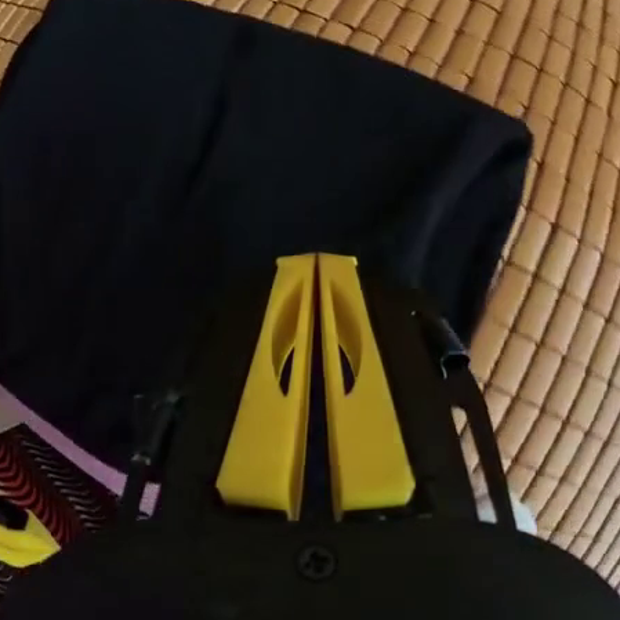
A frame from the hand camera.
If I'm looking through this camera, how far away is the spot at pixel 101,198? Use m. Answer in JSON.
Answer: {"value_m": 0.328}
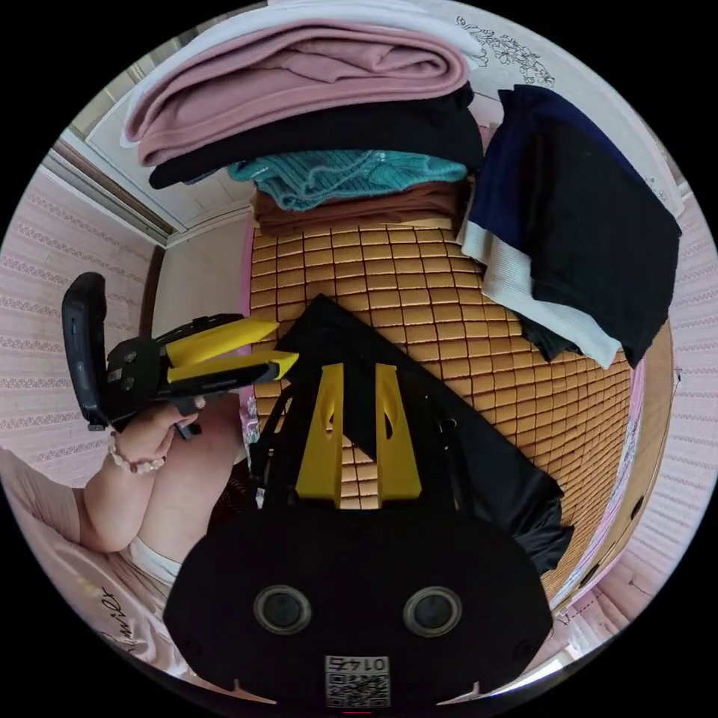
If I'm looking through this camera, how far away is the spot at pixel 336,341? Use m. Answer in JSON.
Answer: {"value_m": 0.283}
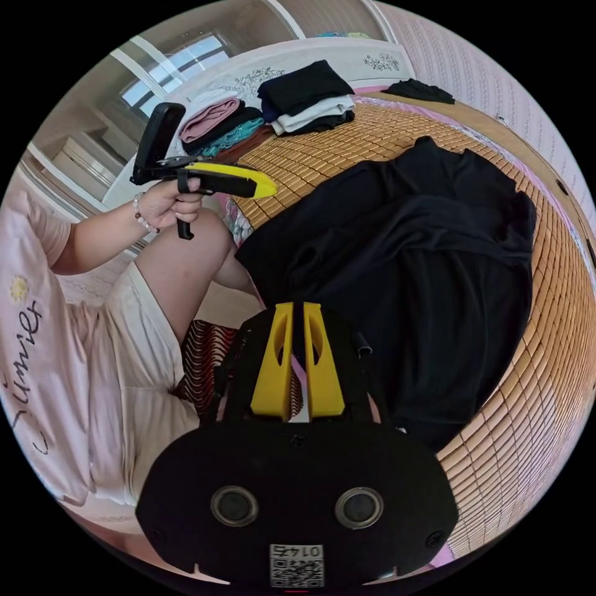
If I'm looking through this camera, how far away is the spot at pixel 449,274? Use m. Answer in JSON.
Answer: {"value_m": 0.206}
